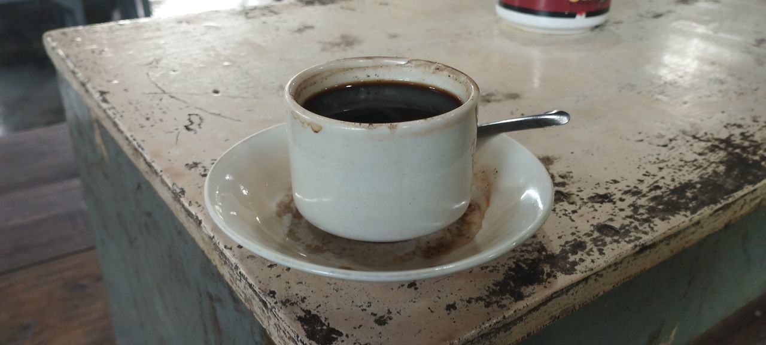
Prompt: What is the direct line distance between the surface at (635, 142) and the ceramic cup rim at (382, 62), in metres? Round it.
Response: roughly 0.15 metres

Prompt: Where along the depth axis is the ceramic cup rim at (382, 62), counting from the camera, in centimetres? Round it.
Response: roughly 36 centimetres

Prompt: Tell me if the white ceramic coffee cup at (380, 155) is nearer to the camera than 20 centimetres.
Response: no

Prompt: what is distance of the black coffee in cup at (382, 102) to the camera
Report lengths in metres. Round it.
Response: roughly 0.35 metres

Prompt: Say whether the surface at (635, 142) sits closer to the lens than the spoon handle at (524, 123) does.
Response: no

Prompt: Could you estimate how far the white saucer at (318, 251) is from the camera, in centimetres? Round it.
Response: roughly 33 centimetres

